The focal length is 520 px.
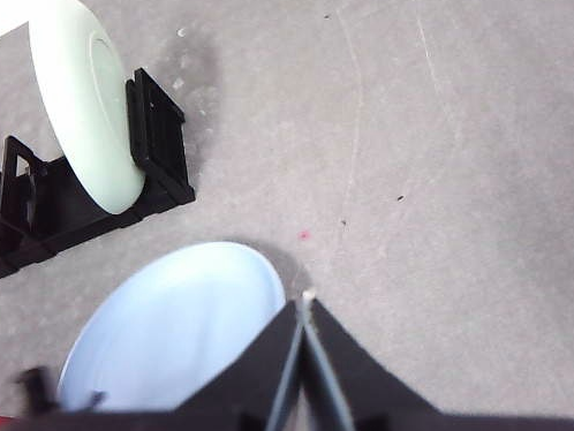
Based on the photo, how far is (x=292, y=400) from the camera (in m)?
0.105

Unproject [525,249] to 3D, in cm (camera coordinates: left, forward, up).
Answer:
(-17.6, 37.9, -2.5)

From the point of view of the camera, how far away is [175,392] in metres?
0.436

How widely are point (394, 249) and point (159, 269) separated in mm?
212

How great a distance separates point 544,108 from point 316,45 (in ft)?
0.789

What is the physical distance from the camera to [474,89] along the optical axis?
454 millimetres

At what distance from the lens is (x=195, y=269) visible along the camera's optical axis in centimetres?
47.9

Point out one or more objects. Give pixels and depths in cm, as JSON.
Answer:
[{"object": "plate", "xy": [170, 334], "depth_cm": 46.3}, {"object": "rack", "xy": [32, 213], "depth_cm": 55.2}]

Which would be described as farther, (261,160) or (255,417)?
(261,160)

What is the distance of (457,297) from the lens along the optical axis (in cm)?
38.2

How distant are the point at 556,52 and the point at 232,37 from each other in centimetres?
34.5

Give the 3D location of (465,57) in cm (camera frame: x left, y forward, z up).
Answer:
(-16.4, 47.3, 14.6)

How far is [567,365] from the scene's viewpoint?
337 mm

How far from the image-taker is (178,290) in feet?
1.572

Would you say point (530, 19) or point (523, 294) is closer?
point (523, 294)

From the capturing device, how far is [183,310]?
1.537 feet

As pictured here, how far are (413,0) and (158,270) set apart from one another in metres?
0.368

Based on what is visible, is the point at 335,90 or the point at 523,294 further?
the point at 335,90
